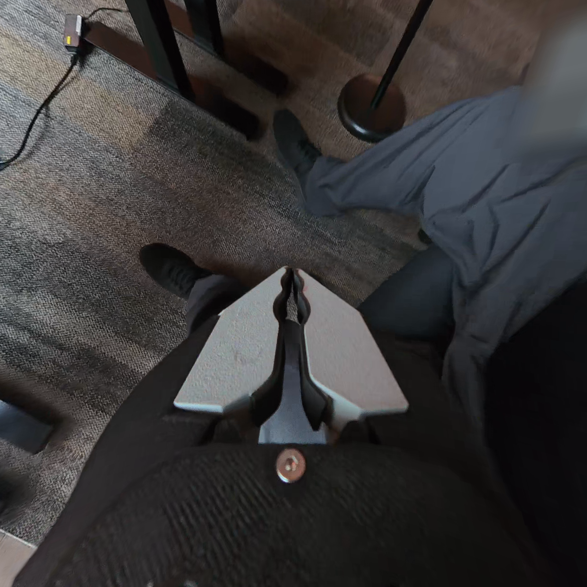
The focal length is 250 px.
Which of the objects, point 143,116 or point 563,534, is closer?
point 563,534

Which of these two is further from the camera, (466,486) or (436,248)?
(436,248)

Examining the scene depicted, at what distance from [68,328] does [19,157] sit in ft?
1.715

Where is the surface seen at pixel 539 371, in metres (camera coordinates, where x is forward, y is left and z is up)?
(0.193, -0.193, -0.061)

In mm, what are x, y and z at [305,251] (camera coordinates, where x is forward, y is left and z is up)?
(797, -39, 135)

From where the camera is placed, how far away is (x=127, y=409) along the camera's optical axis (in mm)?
64

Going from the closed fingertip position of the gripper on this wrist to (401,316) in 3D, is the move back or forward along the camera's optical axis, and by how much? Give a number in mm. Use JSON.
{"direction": "forward", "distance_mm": 190}

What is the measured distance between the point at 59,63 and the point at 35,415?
40.67 inches

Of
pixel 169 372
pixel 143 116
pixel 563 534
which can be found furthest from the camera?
pixel 143 116

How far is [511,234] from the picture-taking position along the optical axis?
25.6 cm

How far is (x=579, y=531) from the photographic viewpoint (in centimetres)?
14.1

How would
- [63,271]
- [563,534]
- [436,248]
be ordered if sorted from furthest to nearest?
[63,271]
[436,248]
[563,534]

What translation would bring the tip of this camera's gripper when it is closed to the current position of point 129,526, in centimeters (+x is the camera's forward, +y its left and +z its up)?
(-11.0, 2.8, -5.5)

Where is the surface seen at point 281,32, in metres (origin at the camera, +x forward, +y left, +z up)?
(0.866, 0.042, 0.917)

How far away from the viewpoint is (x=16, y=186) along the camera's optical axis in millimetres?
704

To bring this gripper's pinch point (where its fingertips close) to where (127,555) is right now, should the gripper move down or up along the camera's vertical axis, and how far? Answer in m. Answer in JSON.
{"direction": "down", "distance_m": 0.057}

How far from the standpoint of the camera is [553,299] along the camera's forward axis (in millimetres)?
282

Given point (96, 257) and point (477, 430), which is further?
point (96, 257)

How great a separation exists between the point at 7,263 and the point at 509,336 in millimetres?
1096

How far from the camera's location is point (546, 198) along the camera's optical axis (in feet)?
0.750

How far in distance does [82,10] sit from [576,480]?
57.72 inches

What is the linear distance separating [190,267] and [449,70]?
1.190 meters

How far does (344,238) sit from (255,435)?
0.794m

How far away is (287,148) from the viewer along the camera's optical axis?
0.699m

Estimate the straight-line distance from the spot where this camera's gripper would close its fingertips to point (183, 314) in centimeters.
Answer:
66.3

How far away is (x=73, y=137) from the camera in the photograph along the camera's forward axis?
29.12 inches

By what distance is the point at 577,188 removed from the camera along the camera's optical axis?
0.712ft
